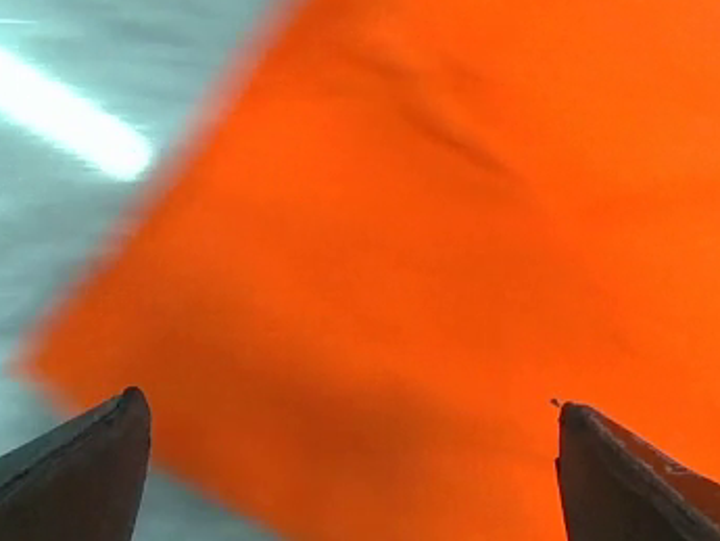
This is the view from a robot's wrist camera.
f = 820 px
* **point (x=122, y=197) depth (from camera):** 21 centimetres
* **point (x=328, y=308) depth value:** 23 centimetres
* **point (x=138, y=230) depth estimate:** 21 centimetres
